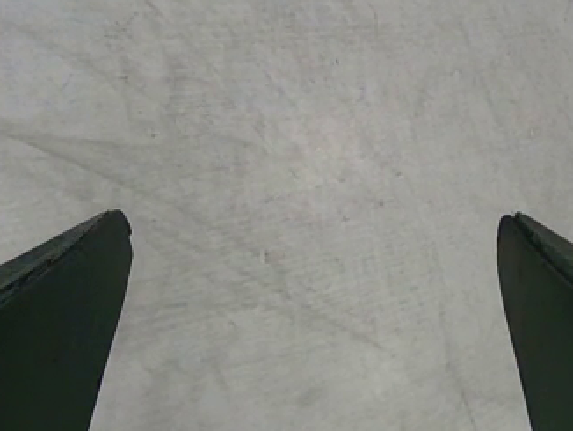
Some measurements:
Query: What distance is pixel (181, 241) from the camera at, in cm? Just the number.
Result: 29
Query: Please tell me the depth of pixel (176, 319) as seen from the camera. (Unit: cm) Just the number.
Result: 28
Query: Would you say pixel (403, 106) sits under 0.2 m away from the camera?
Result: No
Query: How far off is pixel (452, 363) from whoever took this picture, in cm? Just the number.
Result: 35
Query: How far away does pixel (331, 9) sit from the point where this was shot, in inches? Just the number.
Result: 14
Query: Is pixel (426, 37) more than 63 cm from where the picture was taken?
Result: No
